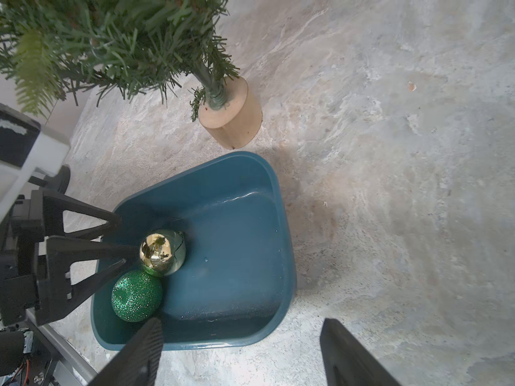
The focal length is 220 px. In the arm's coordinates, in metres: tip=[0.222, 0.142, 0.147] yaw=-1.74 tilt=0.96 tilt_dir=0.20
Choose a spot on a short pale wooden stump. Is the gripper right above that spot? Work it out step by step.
Short pale wooden stump: at (235, 124)
Spot straight below the gripper: (307, 316)
Offset right in the picture: about -0.058 m
Offset up in the picture: about 0.206 m
Picture right, in the arm's axes = (cos(yaw), sin(yaw)) = (cos(-1.74), sin(-1.74)) = (-0.168, -0.986)
Picture up, in the arm's axes = (-sin(yaw), cos(yaw)) = (0.986, -0.168)
Move = offset right * picture right + offset up * picture up = -0.058 * (-0.168, -0.986) + 0.206 * (0.986, -0.168) = (0.213, 0.023) m
New position = tip + move = (0.222, 0.142) + (0.213, 0.023) = (0.435, 0.165) m
Distance to move = sqrt(0.213^2 + 0.023^2) = 0.214 m
Lined up (within 0.02 m)? 0.214 >= 0.02, so no
